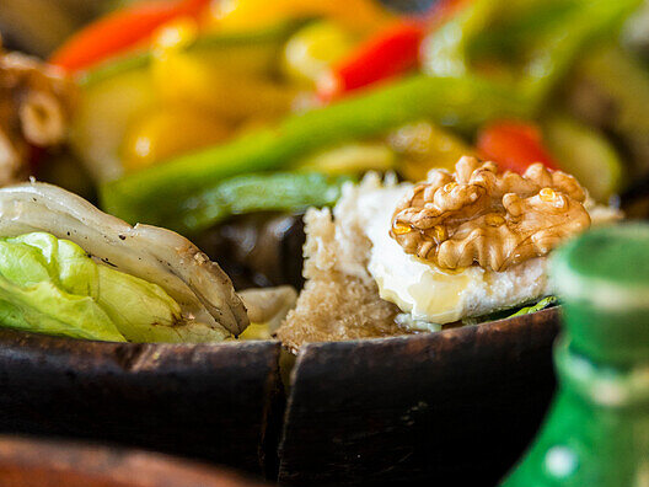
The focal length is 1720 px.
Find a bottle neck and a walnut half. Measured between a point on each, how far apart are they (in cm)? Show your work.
Bottle neck: at (622, 379), depth ≈ 22.9 cm
Walnut half: at (489, 215), depth ≈ 30.7 cm
Difference across the image ≈ 2.9 cm
Depth difference = 30.7 - 22.9 = 7.8 cm
Straight-line distance = √(difference across the image² + depth difference²) = √(2.9² + 7.8²) = 8.3 cm
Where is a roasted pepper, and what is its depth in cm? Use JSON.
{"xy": [314, 137], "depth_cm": 36.8}
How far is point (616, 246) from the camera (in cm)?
22.9
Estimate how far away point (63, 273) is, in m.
0.29
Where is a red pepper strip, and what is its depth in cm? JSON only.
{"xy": [132, 26], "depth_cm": 41.9}
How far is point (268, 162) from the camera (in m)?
0.37
